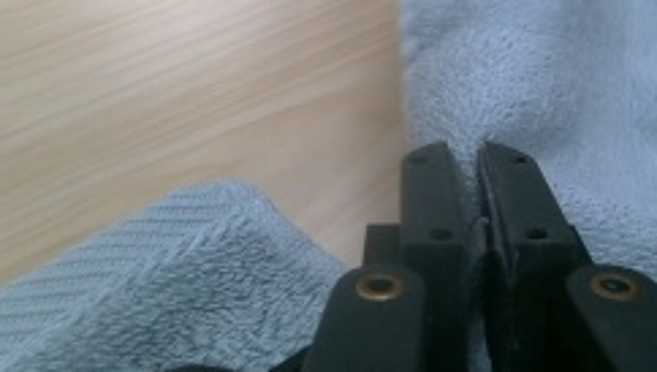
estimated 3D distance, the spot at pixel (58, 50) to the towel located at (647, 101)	193 mm.
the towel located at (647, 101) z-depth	178 mm.
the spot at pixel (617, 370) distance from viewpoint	55 mm.
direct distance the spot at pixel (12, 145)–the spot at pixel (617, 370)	178 mm.
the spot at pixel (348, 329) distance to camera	66 mm.
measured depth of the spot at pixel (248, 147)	187 mm.
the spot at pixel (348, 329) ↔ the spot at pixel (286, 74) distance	148 mm.
